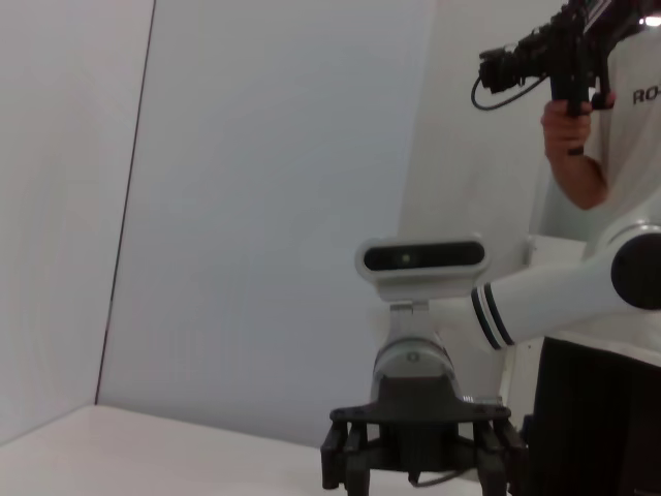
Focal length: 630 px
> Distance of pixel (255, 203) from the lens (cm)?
It's roughly 87.5 centimeters from the lens.
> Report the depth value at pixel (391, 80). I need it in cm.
It's about 87.7 centimeters away.
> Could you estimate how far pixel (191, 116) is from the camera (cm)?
86.9 centimeters, roughly.
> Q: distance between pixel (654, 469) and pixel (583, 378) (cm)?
My estimate is 16.4 centimeters.
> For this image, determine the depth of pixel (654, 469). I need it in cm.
Approximately 96.3 centimeters.
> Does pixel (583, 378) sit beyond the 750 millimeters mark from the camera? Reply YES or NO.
YES.
